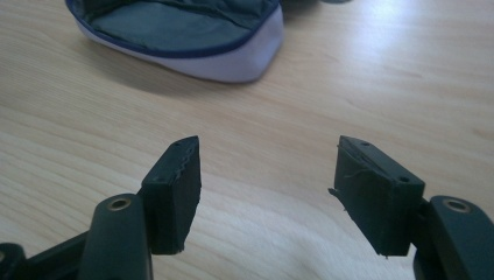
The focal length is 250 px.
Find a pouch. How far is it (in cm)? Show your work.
Location: (213, 39)
Endpoints: (96, 41), (281, 41)
Size in the image = 281 - 96 = 185 px
Actual size ≈ 18.0 cm
Distance from the camera = focal length · actual size / size in the image = 250 · 18.0 / 185 = 24.3 cm
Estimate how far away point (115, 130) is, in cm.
20.4
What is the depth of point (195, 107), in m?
0.21
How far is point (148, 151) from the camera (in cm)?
19.1
